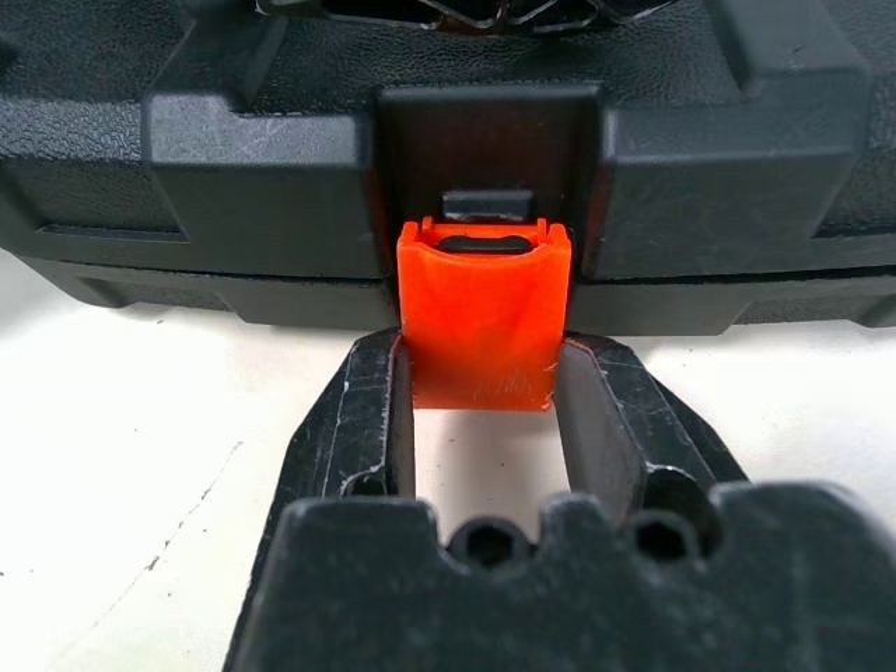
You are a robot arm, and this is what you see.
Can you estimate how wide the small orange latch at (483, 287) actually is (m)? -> 0.029 m
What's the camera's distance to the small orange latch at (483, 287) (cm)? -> 9.4 cm
